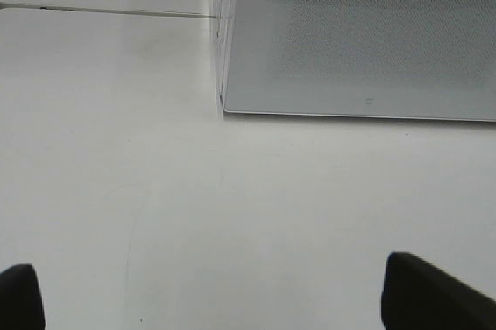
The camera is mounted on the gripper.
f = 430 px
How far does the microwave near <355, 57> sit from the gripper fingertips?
About 43.6 cm
